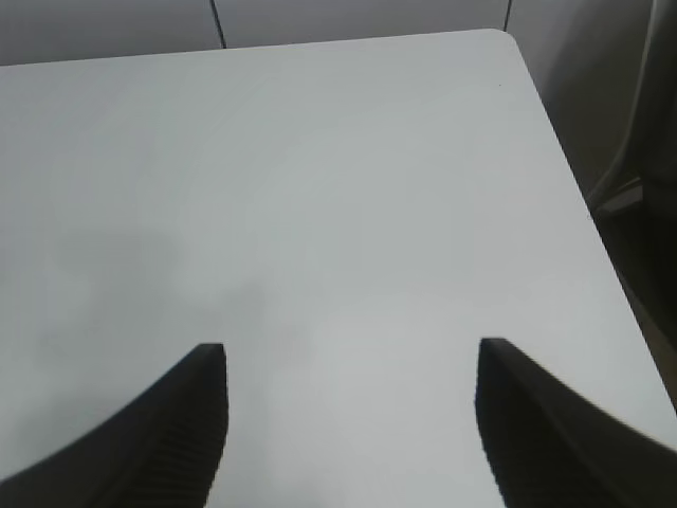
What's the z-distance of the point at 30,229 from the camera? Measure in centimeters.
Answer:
Roughly 46.4 centimeters from the viewpoint.
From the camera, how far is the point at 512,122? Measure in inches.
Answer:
Maybe 21.6 inches.
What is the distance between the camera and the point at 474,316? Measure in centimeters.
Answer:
Close to 41.7 centimeters.
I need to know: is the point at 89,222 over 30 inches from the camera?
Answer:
no
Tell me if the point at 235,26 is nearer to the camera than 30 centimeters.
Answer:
no
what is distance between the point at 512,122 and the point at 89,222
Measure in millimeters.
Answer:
It's about 419 millimeters.
